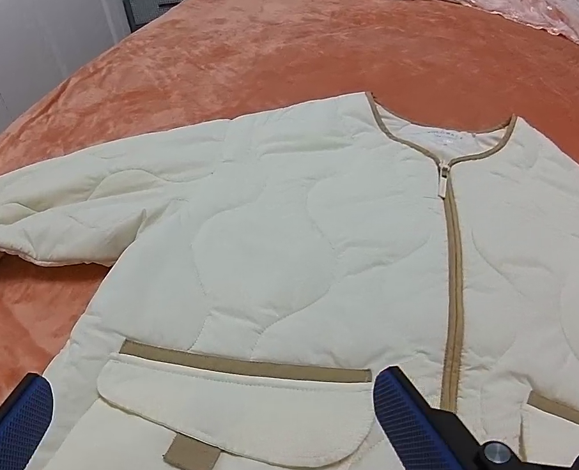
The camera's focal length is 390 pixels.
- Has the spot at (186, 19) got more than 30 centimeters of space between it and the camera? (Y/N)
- Y
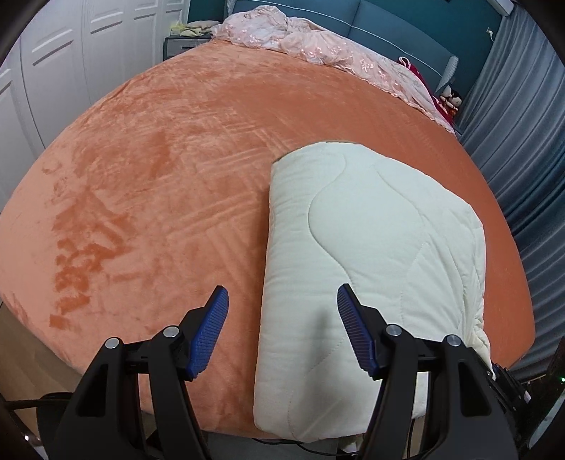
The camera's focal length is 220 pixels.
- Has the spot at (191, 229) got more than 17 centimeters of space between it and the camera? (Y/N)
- Y
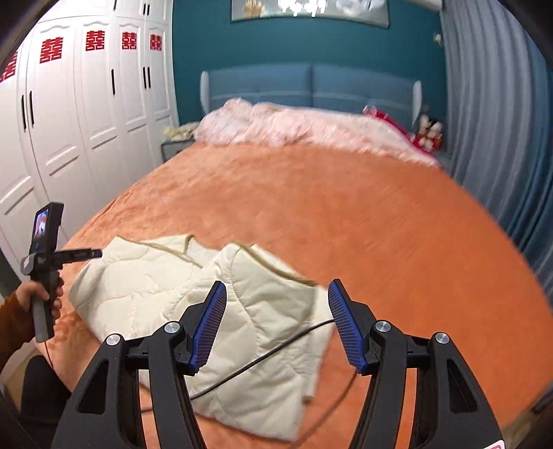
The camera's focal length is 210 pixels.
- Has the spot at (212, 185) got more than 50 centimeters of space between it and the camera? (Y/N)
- Y
